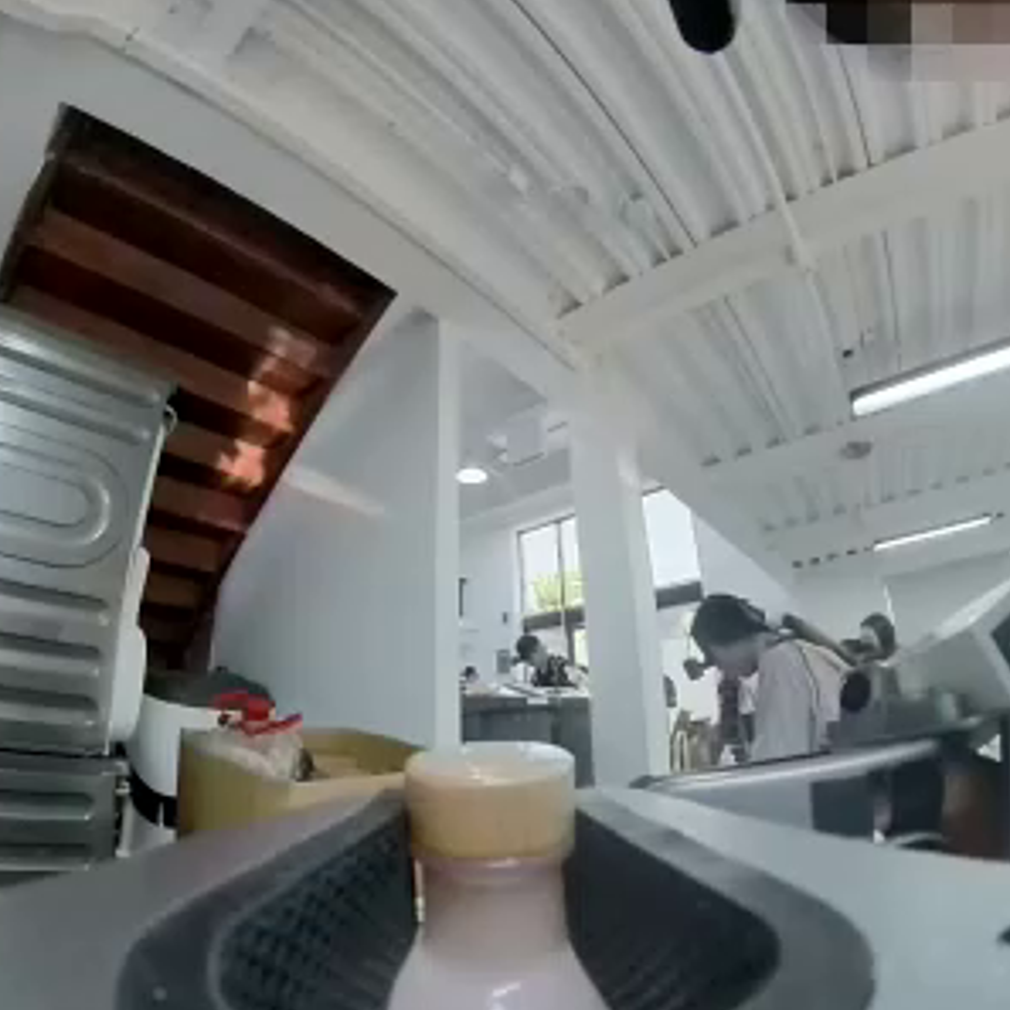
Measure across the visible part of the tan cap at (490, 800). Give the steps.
Real size: about 3.2 cm
Opposite edges: (409, 800), (573, 800)
Size in pixels = 573 - 409 = 164 px
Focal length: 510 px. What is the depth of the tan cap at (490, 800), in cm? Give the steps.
Distance = focal length * real size / size in pixels = 510 * 3.2 / 164 = 10.0 cm
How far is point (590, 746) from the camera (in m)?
1.980
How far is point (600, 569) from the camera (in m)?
2.102
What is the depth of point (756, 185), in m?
1.436
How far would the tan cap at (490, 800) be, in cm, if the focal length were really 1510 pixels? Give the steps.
Distance = focal length * real size / size in pixels = 1510 * 3.2 / 164 = 29.5 cm
